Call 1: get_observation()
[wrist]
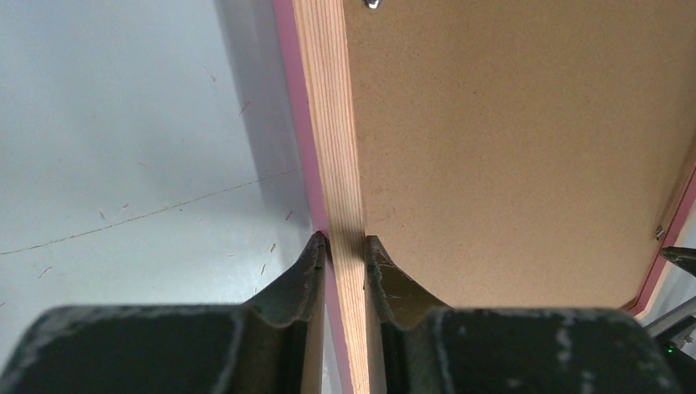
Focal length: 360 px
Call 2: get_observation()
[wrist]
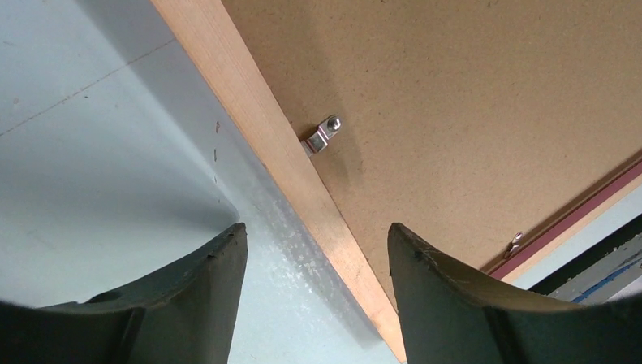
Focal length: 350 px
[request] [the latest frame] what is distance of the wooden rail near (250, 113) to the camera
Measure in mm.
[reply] 113 millimeters
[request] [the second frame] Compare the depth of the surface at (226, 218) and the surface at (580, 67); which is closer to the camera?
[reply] the surface at (226, 218)
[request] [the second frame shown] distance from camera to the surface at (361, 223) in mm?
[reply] 174 millimeters
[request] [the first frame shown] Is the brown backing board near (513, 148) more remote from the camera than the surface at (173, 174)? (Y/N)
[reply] Y
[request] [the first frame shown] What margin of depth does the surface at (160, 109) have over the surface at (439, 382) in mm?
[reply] 77 millimeters
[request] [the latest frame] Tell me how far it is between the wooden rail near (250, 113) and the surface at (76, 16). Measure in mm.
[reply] 52 millimeters
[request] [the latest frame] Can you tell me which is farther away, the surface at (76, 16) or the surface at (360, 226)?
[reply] the surface at (360, 226)
